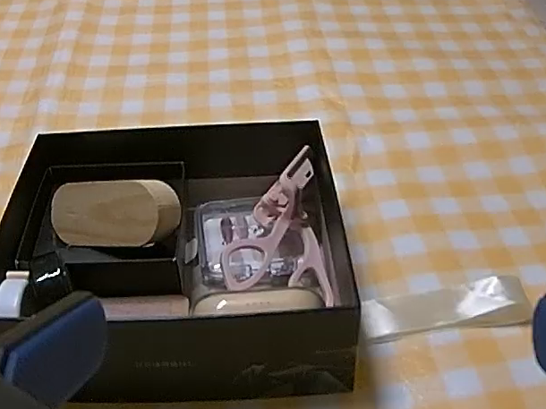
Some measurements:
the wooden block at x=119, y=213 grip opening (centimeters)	4.0
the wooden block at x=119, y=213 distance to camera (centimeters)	38.3
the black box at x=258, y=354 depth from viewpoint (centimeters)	31.9
